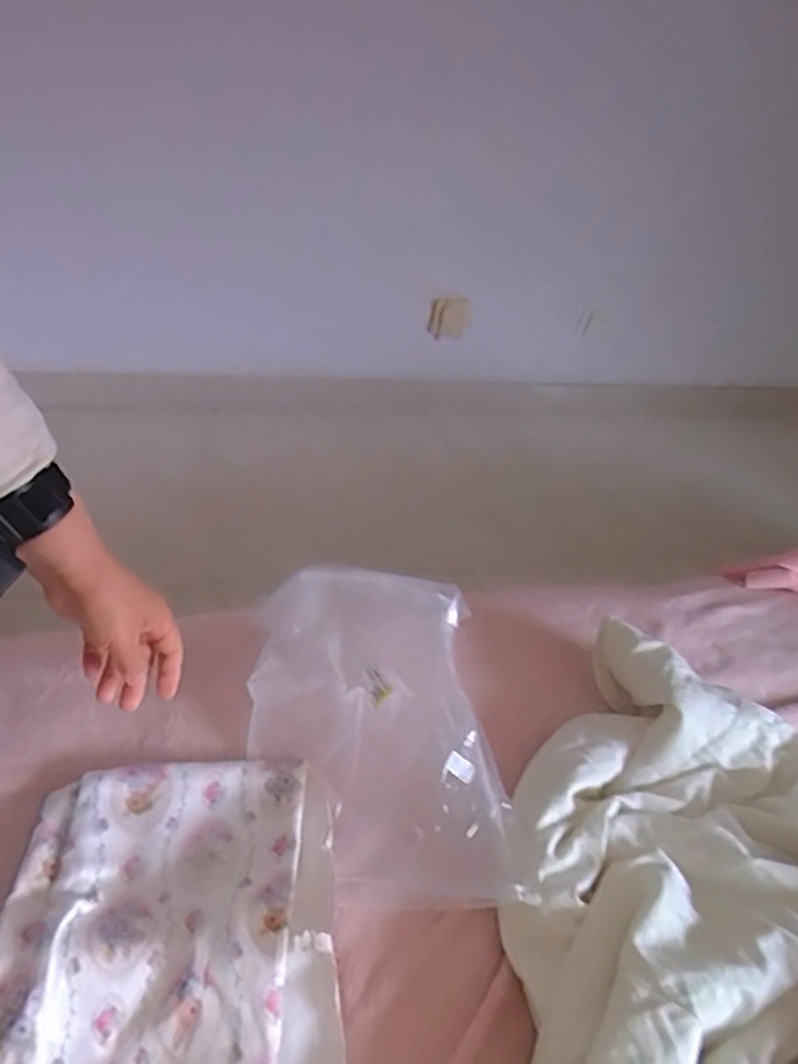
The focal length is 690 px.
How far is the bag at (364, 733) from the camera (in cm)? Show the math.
Edge pixels: (377, 571), (377, 899)
Actual size ≈ 30.2 cm
Size in the image = 899 − 571 = 328 px
Depth = focal length × actual size ÷ size in the image = 690 × 30.2 ÷ 328 = 63.5 cm
